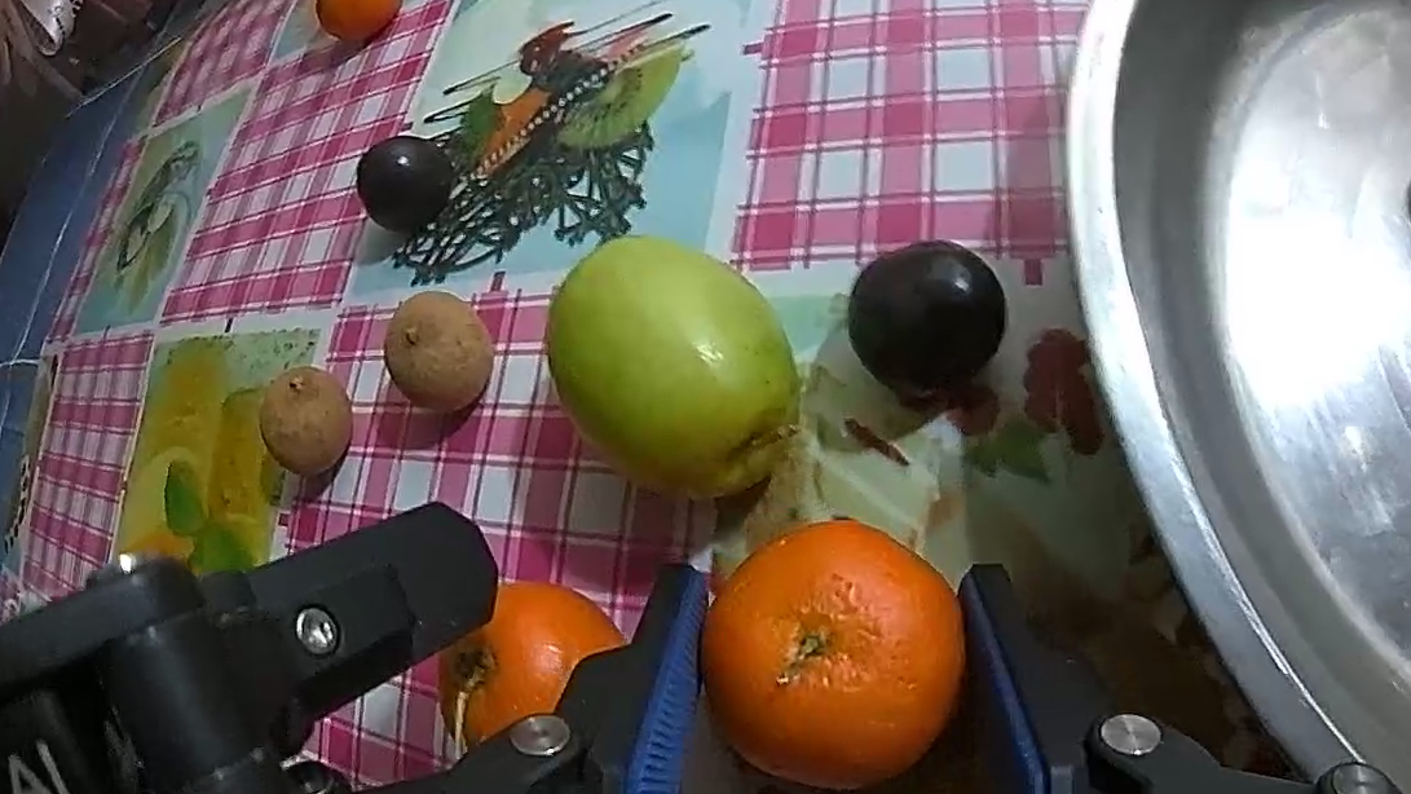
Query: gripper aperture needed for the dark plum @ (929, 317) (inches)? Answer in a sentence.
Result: Measured across, the dark plum @ (929, 317) comes to 1.0 in.
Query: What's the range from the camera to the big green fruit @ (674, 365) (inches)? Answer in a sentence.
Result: The distance from the camera to the big green fruit @ (674, 365) is 4.6 in.
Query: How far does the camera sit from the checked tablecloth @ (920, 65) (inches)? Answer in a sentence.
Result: The estimated depth of the checked tablecloth @ (920, 65) from the camera is 6.6 in.
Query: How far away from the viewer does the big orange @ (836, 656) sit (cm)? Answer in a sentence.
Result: From the lens, the big orange @ (836, 656) is about 10.2 cm away.
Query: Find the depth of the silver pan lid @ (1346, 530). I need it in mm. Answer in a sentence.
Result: The camera is separated from the silver pan lid @ (1346, 530) by 112 mm.
